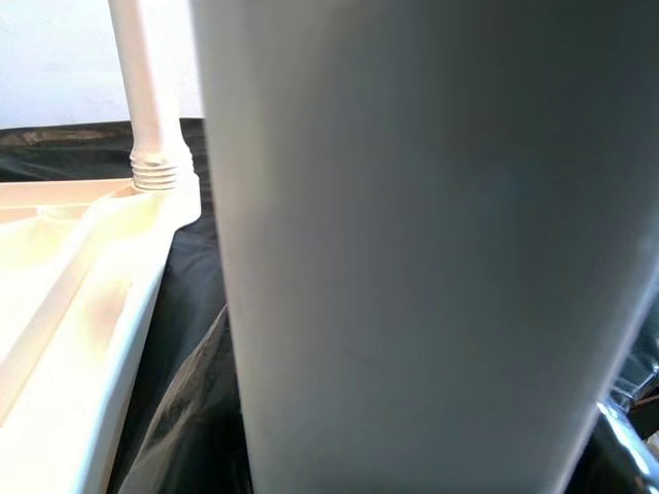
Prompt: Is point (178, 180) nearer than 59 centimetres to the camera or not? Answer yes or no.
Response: yes

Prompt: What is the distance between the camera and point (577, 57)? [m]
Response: 0.043

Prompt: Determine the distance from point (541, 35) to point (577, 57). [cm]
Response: 0.5

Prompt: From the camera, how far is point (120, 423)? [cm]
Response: 18.8

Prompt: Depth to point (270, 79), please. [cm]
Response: 4.8

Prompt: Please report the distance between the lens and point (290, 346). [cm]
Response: 6.0

